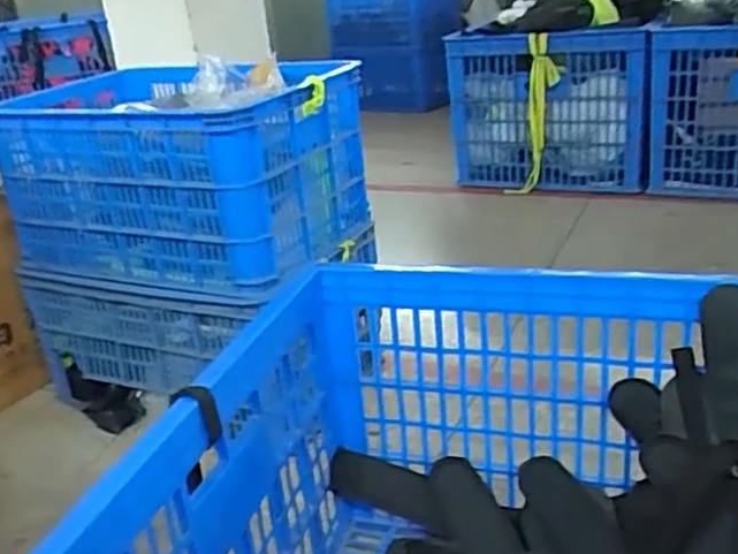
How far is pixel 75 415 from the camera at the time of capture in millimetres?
1481

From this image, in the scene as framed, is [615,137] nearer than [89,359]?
No

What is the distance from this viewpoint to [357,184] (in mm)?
1388

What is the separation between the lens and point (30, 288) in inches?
56.39

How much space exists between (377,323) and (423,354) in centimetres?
7.2

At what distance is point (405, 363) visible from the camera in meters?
1.03

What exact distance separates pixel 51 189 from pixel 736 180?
1721mm

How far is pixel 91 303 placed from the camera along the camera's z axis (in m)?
1.38

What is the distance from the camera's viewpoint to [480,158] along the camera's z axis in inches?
96.22

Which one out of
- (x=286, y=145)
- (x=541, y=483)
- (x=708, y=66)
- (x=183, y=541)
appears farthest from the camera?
(x=708, y=66)

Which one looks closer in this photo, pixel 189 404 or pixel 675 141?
pixel 189 404

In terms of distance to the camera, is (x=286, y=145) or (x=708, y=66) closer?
(x=286, y=145)

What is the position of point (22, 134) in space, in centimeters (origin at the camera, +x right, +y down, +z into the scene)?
(-58.1, -24.0, 129.0)

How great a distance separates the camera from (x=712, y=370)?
0.88 m

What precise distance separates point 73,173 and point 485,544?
2.856 ft

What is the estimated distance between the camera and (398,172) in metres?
2.69

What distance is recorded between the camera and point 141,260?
4.252ft

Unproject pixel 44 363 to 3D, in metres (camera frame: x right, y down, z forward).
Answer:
(-0.674, 0.179, 1.598)

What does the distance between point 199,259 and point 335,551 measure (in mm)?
489

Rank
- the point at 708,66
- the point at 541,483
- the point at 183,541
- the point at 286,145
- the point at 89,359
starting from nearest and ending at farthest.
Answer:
1. the point at 183,541
2. the point at 541,483
3. the point at 286,145
4. the point at 89,359
5. the point at 708,66

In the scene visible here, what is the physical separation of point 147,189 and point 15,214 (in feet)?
1.07

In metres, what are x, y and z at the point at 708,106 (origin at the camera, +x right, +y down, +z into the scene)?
(0.901, -0.452, 2.065)

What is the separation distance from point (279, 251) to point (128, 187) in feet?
0.90
